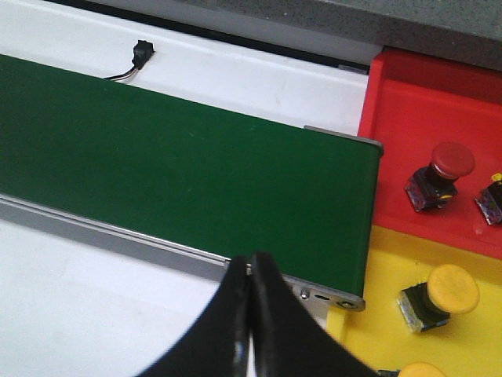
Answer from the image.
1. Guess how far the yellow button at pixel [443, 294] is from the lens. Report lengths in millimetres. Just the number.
288
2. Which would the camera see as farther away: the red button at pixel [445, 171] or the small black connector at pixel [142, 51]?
small black connector
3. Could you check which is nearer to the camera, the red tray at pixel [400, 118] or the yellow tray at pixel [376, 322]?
yellow tray
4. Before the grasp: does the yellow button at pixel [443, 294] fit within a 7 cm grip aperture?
yes
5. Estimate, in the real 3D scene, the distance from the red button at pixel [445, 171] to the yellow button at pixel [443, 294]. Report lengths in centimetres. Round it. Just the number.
12
